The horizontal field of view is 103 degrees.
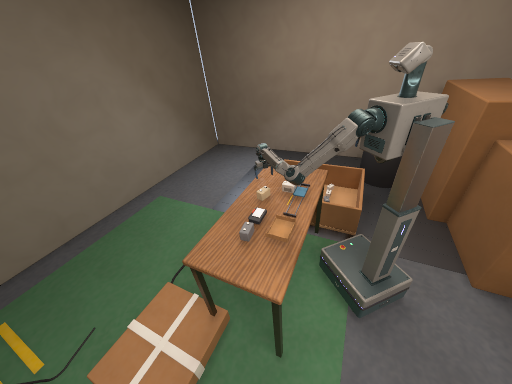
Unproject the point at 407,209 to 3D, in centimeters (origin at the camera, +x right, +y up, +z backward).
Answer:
(84.4, -9.7, -112.7)

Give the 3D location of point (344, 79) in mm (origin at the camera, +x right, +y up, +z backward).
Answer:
(1368, 1739, -3126)

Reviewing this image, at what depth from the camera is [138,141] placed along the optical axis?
3080 mm

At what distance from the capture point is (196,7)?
3473mm

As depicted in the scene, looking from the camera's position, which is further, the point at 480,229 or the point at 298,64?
the point at 298,64

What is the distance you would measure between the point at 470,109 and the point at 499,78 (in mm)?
1071

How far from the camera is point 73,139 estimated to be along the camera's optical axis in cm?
236.7

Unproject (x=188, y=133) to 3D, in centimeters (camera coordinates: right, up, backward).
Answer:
(-132.3, 114.7, -396.5)

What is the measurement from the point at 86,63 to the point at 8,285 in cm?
251.7

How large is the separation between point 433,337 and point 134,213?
3370 millimetres

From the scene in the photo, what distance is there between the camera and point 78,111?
7.753ft

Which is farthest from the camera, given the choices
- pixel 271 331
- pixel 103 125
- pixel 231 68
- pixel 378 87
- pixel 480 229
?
pixel 231 68

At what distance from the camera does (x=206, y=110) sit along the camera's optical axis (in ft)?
14.144

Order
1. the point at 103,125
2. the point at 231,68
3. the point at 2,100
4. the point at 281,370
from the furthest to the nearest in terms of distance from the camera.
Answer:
the point at 231,68
the point at 103,125
the point at 2,100
the point at 281,370

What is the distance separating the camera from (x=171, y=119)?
3550 mm

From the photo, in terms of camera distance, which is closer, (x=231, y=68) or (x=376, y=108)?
(x=376, y=108)

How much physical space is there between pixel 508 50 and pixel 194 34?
4412 millimetres

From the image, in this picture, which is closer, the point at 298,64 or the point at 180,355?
the point at 180,355

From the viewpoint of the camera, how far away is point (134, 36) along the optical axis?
9.082 ft

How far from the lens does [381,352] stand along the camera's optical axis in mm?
1348

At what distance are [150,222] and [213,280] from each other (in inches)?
52.47

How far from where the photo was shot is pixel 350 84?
312.8cm

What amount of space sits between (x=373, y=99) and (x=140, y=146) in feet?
10.454
